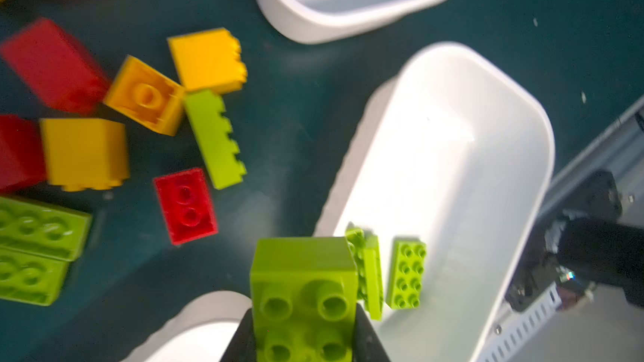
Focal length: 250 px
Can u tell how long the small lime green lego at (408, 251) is 6.3cm.
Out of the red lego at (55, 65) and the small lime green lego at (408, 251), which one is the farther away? The small lime green lego.
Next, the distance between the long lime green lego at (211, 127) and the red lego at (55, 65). 9.4cm.
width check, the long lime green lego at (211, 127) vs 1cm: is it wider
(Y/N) Y.
